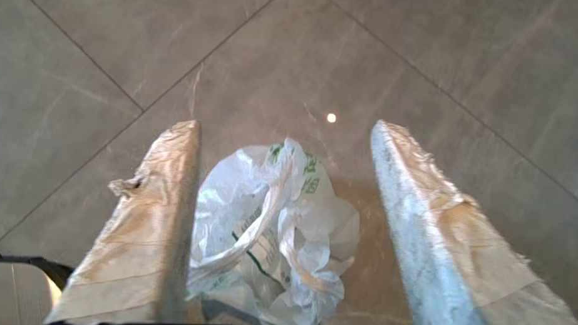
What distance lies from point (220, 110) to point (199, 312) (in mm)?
337

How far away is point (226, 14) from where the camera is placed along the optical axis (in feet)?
2.508

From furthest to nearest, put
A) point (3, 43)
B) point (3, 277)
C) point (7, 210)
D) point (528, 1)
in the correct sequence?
point (528, 1) > point (3, 43) > point (7, 210) > point (3, 277)

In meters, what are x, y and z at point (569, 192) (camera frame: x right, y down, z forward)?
(0.487, 0.052, 0.745)

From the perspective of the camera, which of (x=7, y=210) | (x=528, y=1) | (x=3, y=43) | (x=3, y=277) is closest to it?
(x=3, y=277)

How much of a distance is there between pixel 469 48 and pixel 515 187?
27.2 centimetres

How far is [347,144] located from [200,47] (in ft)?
1.058

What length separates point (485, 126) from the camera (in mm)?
755

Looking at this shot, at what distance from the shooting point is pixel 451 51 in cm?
79.0

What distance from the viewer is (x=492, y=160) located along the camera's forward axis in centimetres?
73.9

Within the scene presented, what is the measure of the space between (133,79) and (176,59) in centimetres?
8.8

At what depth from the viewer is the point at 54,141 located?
665 mm

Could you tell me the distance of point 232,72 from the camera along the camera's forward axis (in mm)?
733

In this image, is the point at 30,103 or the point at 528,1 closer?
the point at 30,103

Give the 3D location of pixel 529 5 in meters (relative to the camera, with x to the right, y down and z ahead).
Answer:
(0.476, -0.312, 0.837)

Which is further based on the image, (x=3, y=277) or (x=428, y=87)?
(x=428, y=87)

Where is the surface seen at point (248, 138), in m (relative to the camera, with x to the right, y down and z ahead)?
(-0.073, -0.042, 0.701)

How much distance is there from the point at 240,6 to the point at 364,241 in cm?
49.1

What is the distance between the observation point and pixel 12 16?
721 mm

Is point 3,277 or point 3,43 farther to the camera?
point 3,43

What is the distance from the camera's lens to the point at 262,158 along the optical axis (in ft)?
1.623

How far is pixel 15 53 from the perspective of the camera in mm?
702

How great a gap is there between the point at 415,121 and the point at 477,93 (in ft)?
0.445
